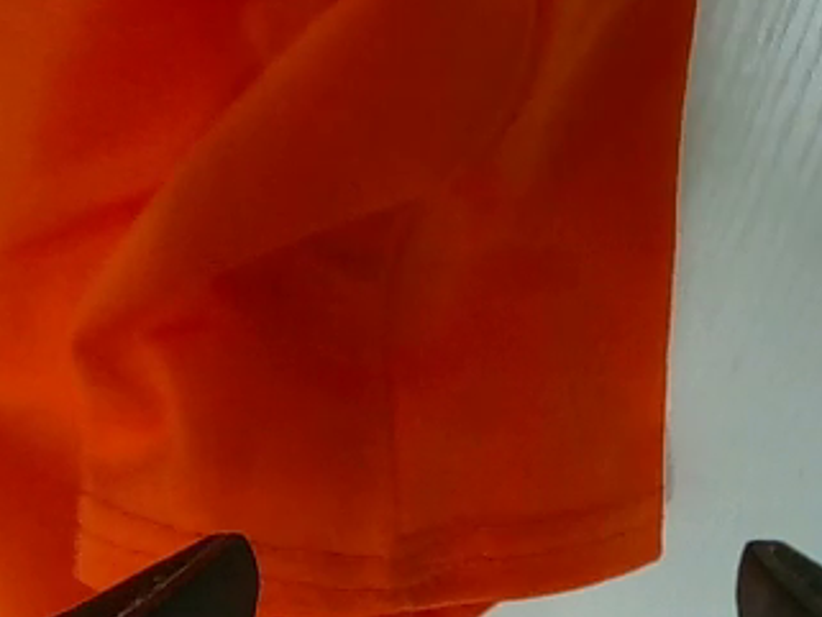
required lateral move for the shirt located at 290,275: Left
the shirt located at 290,275 along-axis offset from the fingertips: 1.8 inches
